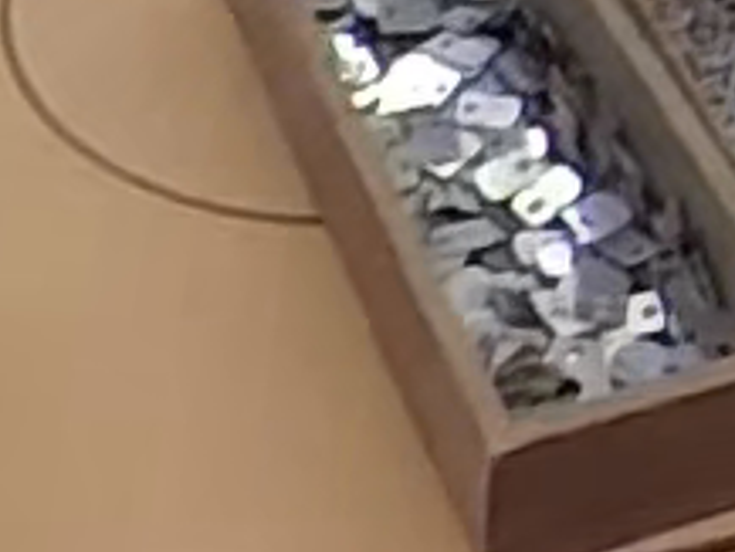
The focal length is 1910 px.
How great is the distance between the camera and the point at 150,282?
60.7cm

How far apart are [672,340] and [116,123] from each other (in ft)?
0.665

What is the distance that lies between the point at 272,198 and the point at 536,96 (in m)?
0.092

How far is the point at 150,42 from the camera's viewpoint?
66.3cm

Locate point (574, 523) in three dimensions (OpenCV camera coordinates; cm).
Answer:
(5.6, 6.7, 51.8)

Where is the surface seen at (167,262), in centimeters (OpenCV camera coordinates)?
(-6.3, -0.4, 60.7)

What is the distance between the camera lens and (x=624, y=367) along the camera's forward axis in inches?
21.02

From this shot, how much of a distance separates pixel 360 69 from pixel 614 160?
0.319 ft

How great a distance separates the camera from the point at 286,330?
2.018 ft

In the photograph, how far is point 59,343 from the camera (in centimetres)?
60.5

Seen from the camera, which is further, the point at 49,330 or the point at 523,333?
the point at 49,330

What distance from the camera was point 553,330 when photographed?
54.4cm

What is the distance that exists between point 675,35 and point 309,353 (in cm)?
16.3

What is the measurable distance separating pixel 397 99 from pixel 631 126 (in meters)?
0.078

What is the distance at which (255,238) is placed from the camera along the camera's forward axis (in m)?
0.610

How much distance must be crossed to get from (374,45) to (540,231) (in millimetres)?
102

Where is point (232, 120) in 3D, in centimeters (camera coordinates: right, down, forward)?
(-4.5, -5.2, 63.3)

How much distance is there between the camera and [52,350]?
60.5 cm

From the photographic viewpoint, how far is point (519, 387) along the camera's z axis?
1.718 feet
